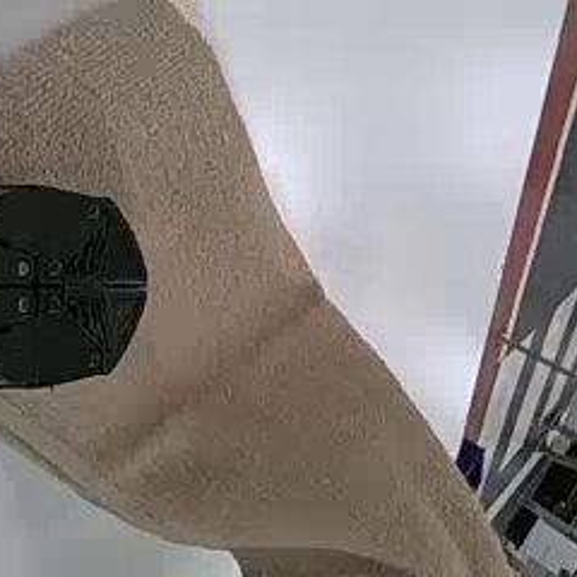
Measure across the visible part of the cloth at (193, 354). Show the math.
Physical size ≈ 18.1 cm
Endpoints: (31, 451), (316, 282)
Size in the image = √((316 − 31)² + (451 − 282)²) = 331 px
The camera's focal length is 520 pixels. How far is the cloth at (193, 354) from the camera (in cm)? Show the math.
Depth = focal length × physical size ÷ size in the image = 520 × 18.1 ÷ 331 = 28.4 cm
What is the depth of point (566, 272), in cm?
412.8
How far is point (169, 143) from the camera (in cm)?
23.6
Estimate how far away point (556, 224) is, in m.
3.49
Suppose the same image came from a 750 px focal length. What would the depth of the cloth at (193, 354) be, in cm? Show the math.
Depth = focal length × physical size ÷ size in the image = 750 × 18.1 ÷ 331 = 41.0 cm
